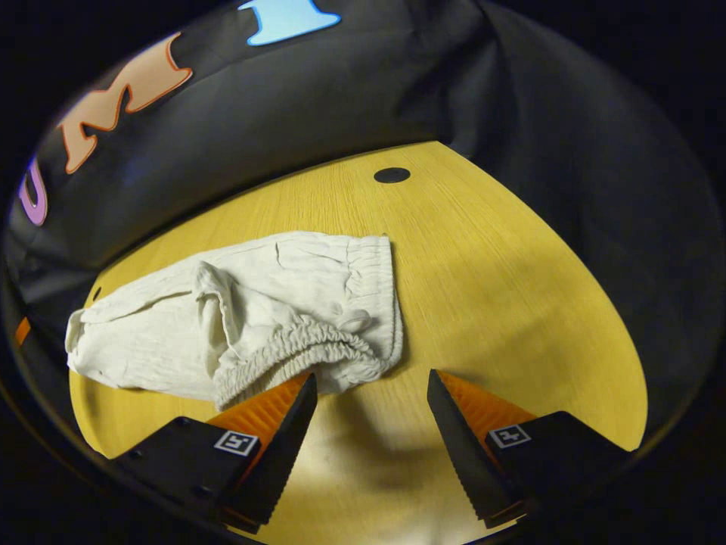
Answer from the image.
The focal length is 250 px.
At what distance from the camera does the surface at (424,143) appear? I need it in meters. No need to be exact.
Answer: 0.40 meters.
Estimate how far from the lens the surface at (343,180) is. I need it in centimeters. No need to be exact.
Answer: 35 centimeters.
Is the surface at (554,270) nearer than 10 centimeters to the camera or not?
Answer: Nope.
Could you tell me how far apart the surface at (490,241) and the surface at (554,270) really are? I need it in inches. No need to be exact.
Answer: 3 inches.
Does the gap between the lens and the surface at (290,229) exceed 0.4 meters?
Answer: Nope.
